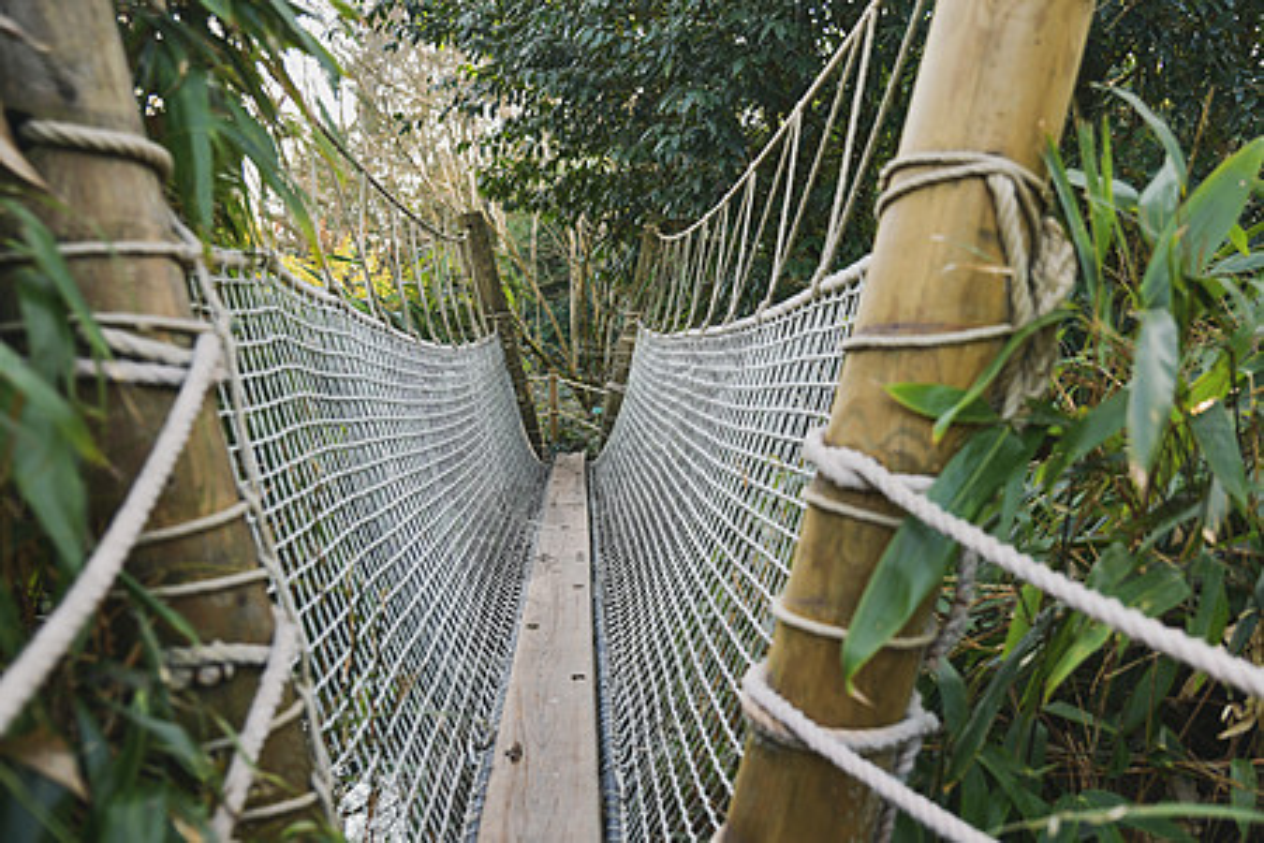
The photo places the vertical bamboo post at (x=501, y=318) at a depth of 493 cm.
The z-distance from the camera to the green leaf at (x=928, y=546) is 87 cm.
In this image, the depth of pixel (x=905, y=403) is roughly 86 cm.
